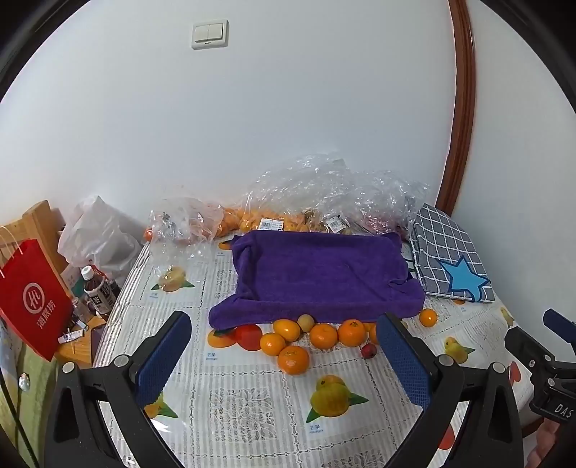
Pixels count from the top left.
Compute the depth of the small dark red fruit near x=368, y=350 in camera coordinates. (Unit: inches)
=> 11.8 inches
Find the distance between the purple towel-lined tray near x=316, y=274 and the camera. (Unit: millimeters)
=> 460 millimeters
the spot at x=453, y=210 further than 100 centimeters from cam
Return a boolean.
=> false
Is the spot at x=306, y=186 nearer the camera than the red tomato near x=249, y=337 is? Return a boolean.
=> false
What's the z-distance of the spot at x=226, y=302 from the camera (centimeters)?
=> 32.5 centimeters
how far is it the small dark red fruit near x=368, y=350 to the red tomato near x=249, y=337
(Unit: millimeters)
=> 185 millimeters
